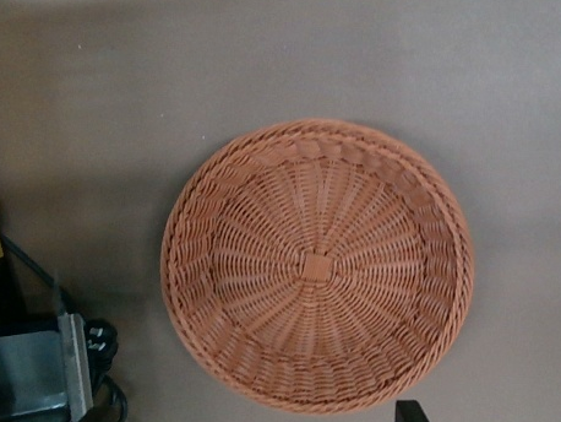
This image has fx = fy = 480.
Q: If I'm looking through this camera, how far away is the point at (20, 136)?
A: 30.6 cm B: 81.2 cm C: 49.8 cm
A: C: 49.8 cm
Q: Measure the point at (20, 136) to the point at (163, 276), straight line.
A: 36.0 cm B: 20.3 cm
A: B: 20.3 cm
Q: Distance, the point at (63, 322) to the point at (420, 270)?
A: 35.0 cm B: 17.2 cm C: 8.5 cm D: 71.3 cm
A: A: 35.0 cm
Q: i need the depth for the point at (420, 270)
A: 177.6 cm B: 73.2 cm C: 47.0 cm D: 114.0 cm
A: C: 47.0 cm
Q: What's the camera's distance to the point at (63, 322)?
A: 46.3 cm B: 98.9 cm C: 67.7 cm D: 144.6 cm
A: A: 46.3 cm
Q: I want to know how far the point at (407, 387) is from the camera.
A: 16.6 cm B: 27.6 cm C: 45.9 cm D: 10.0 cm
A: C: 45.9 cm
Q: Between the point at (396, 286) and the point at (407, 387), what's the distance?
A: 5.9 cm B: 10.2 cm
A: B: 10.2 cm
